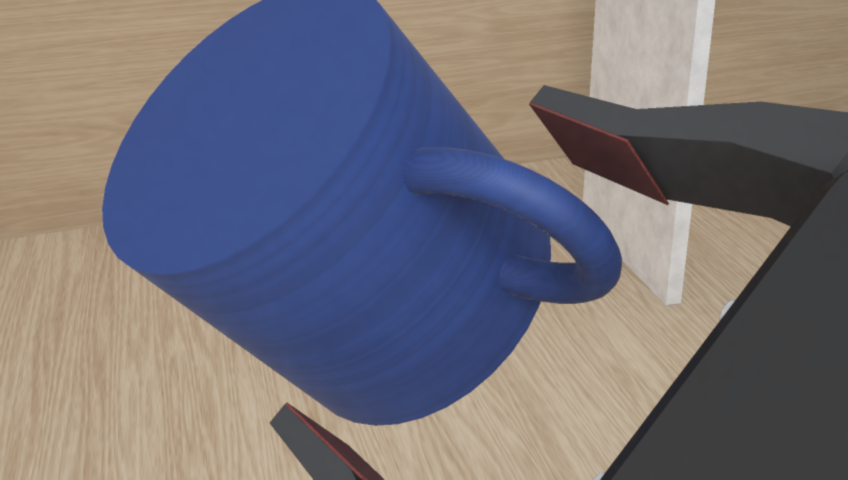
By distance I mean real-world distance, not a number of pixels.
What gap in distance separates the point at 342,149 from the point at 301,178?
1.1 cm

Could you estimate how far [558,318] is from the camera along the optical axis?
2.35 meters

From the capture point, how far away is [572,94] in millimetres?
223

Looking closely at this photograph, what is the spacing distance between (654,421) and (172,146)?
5.69 inches

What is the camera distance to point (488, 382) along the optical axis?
2.11 meters

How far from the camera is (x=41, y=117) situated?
2671 mm

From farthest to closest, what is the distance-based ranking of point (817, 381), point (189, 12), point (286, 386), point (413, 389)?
point (189, 12)
point (286, 386)
point (413, 389)
point (817, 381)

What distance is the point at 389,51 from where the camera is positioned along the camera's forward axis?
22.0 cm

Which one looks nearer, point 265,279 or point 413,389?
point 265,279

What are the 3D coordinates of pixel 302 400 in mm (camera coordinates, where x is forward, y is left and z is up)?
(2056, 245, -324)

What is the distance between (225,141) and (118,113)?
103.92 inches

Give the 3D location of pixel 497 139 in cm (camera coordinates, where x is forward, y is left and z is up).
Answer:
(319.2, -23.0, 31.5)

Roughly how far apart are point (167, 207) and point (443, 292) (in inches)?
2.62

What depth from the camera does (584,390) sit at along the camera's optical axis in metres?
2.08

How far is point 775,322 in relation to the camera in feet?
0.49

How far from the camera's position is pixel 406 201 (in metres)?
0.22

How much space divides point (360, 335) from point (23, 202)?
8.942 ft

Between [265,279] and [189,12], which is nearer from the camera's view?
[265,279]

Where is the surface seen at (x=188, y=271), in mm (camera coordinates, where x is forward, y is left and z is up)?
(216, 50, -7)

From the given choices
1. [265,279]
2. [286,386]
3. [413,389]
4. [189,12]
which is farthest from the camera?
[189,12]

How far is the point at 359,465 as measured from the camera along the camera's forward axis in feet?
0.69

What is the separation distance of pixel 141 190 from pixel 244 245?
0.157 ft

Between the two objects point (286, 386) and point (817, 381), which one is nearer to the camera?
point (817, 381)
